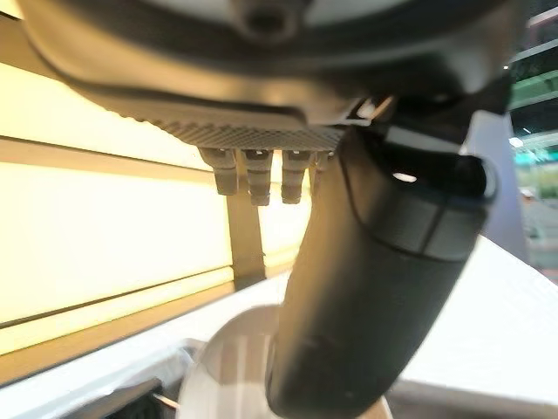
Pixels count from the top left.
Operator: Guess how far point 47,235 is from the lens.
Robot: About 403 millimeters
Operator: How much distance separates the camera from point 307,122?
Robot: About 62 millimeters
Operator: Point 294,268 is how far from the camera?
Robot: About 87 millimeters
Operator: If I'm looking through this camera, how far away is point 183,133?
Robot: About 74 millimeters
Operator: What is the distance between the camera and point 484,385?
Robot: About 236 millimeters
